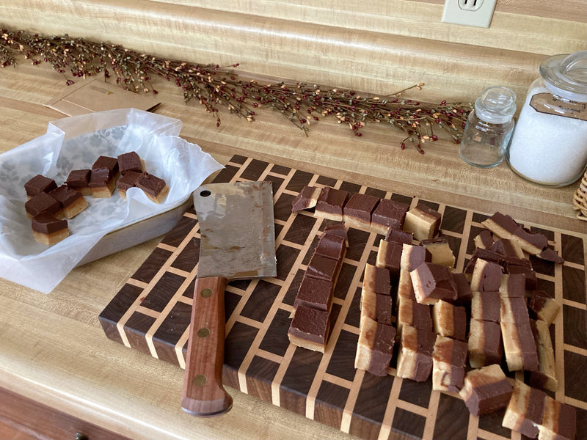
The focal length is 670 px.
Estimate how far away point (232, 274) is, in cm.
65.4
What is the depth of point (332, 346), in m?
0.605
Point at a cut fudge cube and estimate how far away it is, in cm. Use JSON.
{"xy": [486, 390], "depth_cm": 54.5}
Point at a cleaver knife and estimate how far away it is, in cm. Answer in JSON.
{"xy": [219, 265], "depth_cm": 66.3}
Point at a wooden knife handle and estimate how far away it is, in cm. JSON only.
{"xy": [206, 351], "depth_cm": 58.1}
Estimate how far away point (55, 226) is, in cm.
72.4
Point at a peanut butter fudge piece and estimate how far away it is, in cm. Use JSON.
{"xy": [374, 347], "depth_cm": 57.1}
